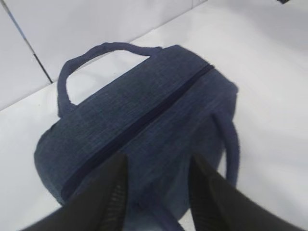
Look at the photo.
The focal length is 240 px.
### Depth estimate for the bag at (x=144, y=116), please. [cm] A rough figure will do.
About 20 cm

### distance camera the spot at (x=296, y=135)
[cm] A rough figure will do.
About 42 cm

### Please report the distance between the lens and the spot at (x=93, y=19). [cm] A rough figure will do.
About 49 cm

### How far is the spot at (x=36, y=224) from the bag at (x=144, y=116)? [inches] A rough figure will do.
About 6 in

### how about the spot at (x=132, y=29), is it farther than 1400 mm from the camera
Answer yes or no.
No

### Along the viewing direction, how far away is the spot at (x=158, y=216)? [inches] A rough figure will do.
About 7 in

